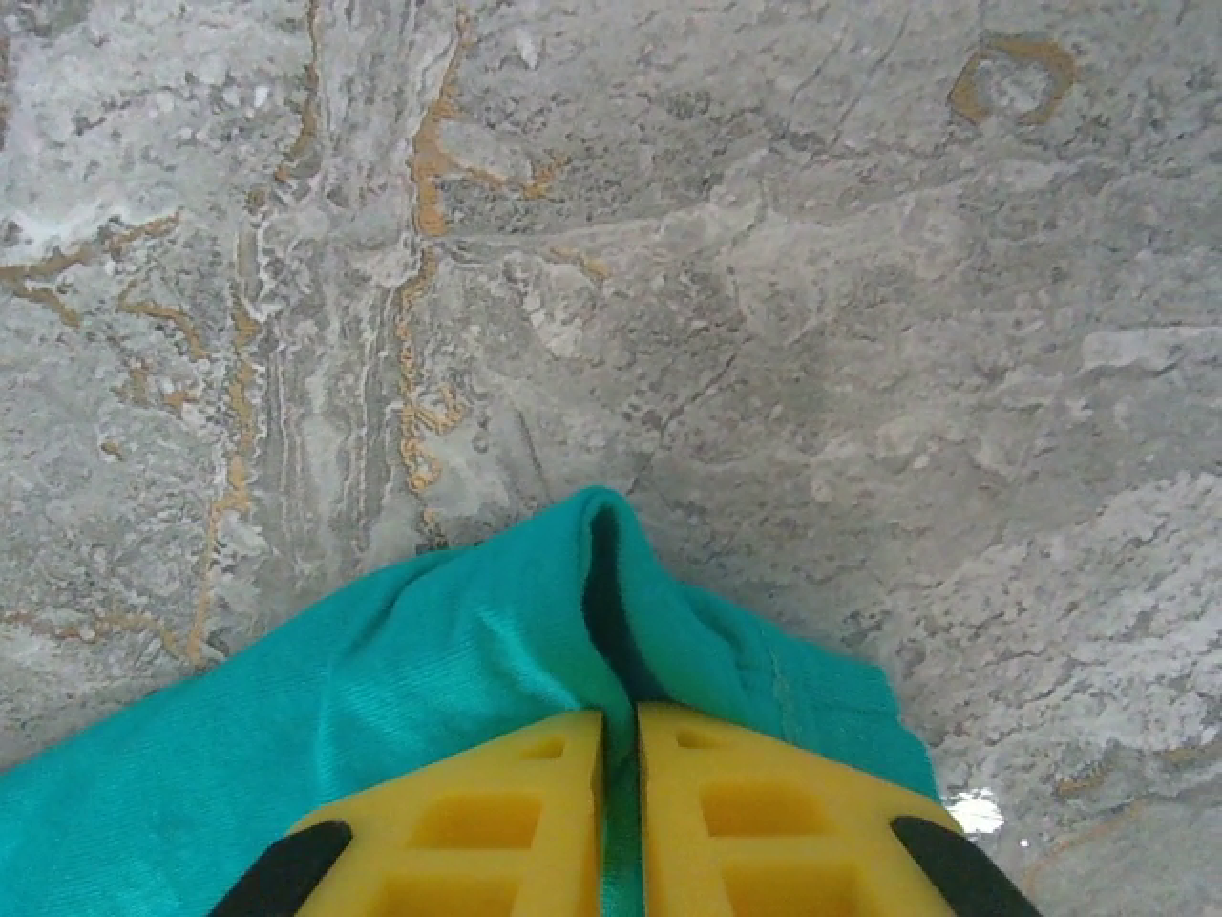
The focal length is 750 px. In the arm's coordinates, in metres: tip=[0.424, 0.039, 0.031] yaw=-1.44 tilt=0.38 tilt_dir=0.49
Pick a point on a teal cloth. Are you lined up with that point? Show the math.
Teal cloth: pixel (447, 650)
Spot straight below the gripper: (635, 694)
Gap right in the image ≈ -0.021 m
Gap up in the image ≈ 0.013 m
Image right, in the arm's axes = (cos(yaw), sin(yaw)) = (cos(-1.44), sin(-1.44)) = (0.130, -0.991)
Image up, in the arm's axes = (-sin(yaw), cos(yaw)) = (0.991, 0.130)
Move = gap right * image right + gap up * image up = -0.021 * (0.130, -0.991) + 0.013 * (0.991, 0.130) = (0.010, 0.023) m
Target = tip + move = (0.424, 0.039) + (0.010, 0.023) = (0.434, 0.062) m
Length of the move = sqrt(0.010^2 + 0.023^2) = 0.025 m
Lined up (within 0.02 m)? 0.025 >= 0.02, so no
